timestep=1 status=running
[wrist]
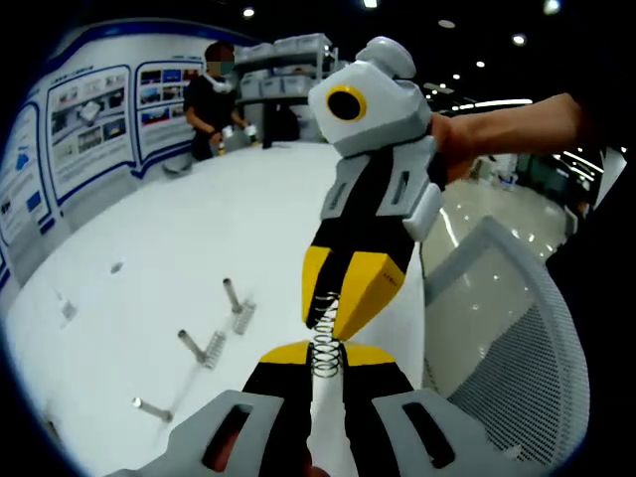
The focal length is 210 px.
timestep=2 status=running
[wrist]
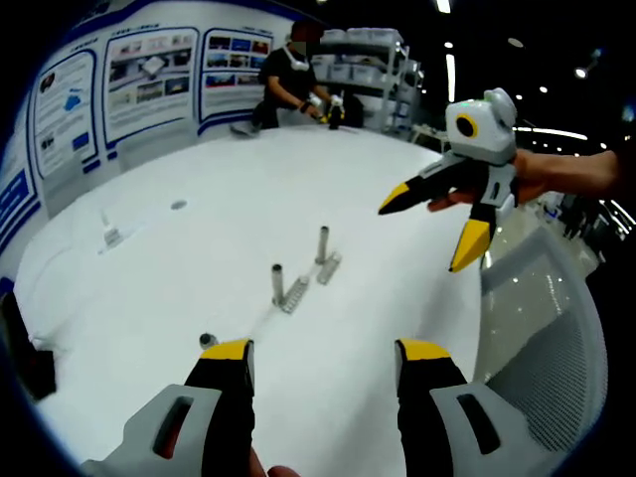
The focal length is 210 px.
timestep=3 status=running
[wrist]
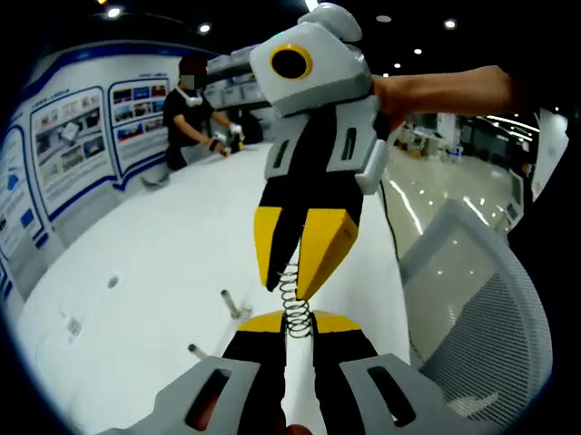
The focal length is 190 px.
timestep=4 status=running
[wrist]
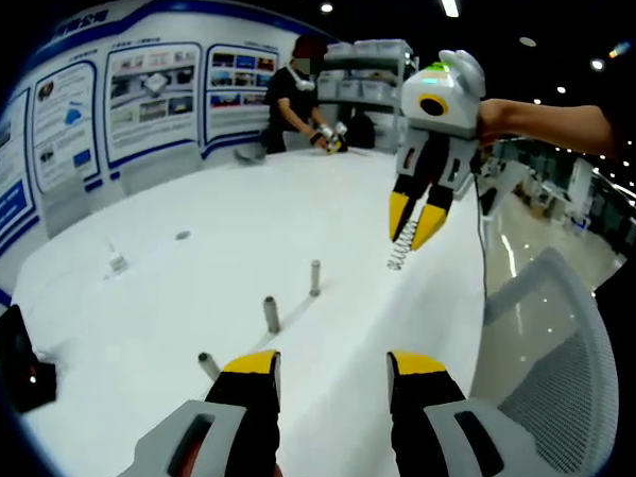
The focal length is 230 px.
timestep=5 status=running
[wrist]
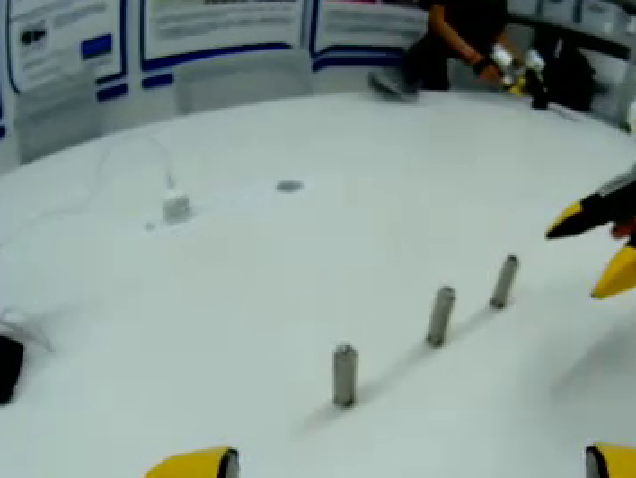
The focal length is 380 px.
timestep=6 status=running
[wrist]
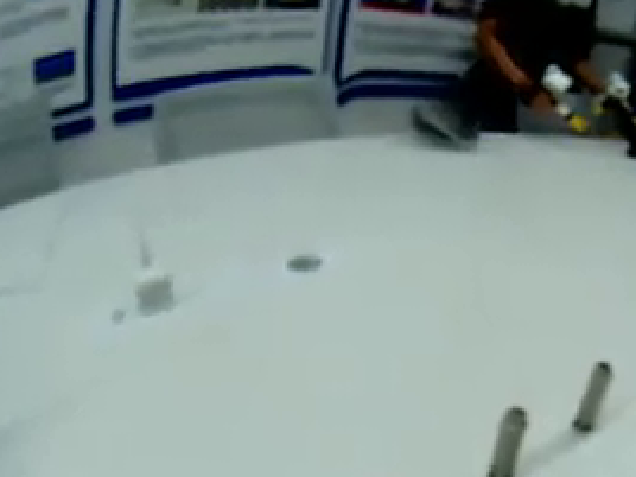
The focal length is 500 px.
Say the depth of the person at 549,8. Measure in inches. 53.3 inches
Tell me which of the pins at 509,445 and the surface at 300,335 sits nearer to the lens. the pins at 509,445
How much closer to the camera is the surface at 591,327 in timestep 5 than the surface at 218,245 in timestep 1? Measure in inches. 3.5 inches
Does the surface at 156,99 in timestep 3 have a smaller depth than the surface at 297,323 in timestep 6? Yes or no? no
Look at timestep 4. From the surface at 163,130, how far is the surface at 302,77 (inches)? 51.5 inches
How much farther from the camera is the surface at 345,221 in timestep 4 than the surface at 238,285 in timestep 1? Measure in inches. 9.2 inches
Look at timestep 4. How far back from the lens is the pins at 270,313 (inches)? 9.5 inches
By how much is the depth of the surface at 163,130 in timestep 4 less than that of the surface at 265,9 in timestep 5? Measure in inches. 15.6 inches
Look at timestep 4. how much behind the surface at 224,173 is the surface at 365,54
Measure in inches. 33.9 inches
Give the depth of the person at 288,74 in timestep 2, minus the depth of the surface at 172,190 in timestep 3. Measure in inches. 12.5 inches
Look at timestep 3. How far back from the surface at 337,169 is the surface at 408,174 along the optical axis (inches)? 126.4 inches
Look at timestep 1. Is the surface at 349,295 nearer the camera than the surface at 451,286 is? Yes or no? yes
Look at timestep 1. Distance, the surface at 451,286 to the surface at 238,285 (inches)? 13.3 inches
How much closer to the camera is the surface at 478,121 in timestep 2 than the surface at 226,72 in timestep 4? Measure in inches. 61.1 inches
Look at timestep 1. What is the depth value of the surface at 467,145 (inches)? 5.6 inches
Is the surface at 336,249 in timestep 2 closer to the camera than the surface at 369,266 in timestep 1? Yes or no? no
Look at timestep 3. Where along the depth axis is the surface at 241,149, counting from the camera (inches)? 57.2 inches
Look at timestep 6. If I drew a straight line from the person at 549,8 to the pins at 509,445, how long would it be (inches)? 59.2 inches
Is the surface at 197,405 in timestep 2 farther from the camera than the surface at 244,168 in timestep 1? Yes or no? no
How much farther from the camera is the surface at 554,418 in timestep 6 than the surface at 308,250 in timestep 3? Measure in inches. 9.0 inches
